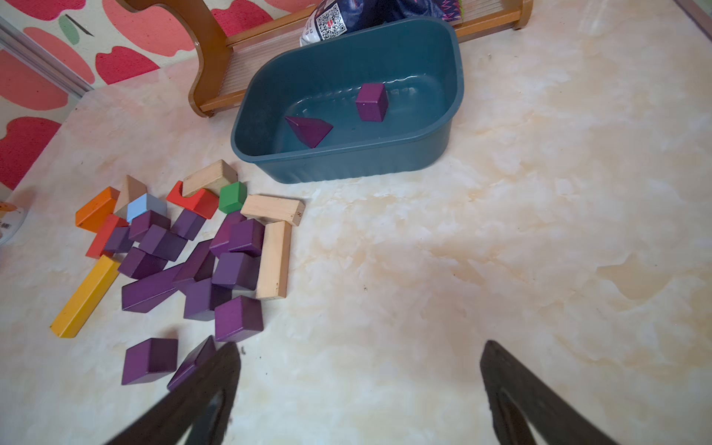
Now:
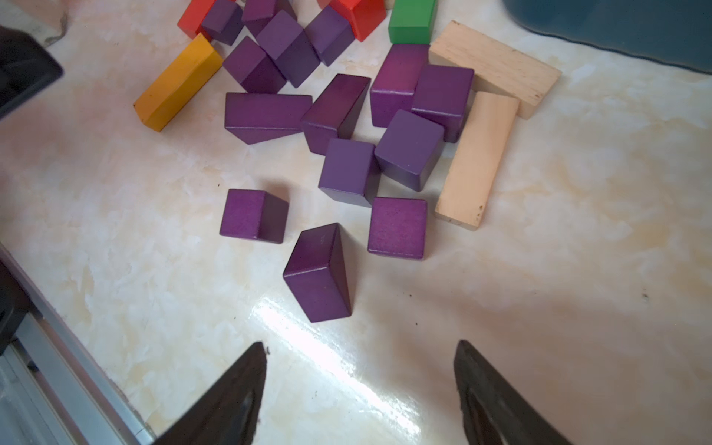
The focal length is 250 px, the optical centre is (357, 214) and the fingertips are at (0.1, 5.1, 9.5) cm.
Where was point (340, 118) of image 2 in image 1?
[196, 269]
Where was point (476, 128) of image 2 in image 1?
[267, 243]
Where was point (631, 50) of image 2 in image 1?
[330, 176]
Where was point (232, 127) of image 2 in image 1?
[128, 307]
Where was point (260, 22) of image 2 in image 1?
[141, 235]
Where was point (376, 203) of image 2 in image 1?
[216, 309]
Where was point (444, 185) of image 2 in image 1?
[258, 281]
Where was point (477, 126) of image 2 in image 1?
[268, 242]
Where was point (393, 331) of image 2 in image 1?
[255, 385]
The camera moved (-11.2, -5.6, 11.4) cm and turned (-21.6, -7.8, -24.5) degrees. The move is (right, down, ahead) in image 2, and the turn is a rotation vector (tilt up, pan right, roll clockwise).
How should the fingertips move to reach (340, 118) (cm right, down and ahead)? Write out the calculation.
Same point in image 1: (196, 269)
Lens distortion: small
Corrected for the turn = (196, 269) rotated by (21.6, 7.8, 24.5) degrees = (247, 113)
Disparity in x = 247 - 340 = -93 px
Pixels from centre = 247 - 357 = -110 px
Depth = (focal length × move right - pixels from centre × move ahead) / disparity = (250 × (-11.2) - (-110) × 11.4) / (-93) = (-2800 - (-1254)) / (-93) = -1546 / (-93) = 16.6 cm
Right of the camera ≈ -1.1 cm
Down from the camera ≈ -6.0 cm
From the fingertips = (right, down, depth) - fingertips = (-1.1, -6.0, 16.6) - (0.1, 5.1, 9.5) = (-1.2, -11.1, 7.1) cm
Is that point where the fingertips would close? no
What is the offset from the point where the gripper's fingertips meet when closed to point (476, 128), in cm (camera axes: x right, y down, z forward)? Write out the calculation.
Same point in image 1: (267, 243)
Lens distortion: small
Corrected for the turn = (267, 243) rotated by (21.6, 7.8, 24.5) degrees = (316, 116)
Disparity in x = 316 - 476 = -160 px
Pixels from centre = 316 - 357 = -41 px
Depth = (focal length × move right - pixels from centre × move ahead) / disparity = (250 × (-11.2) - (-41) × 11.4) / (-160) = (-2800 - (-467.4)) / (-160) = -2332.6 / (-160) = 14.6 cm
Right of the camera ≈ 7.0 cm
Down from the camera ≈ -4.7 cm
From the fingertips = (right, down, depth) - fingertips = (7.0, -4.7, 14.6) - (0.1, 5.1, 9.5) = (6.9, -9.8, 5.1) cm
Is that point where the fingertips would close? no
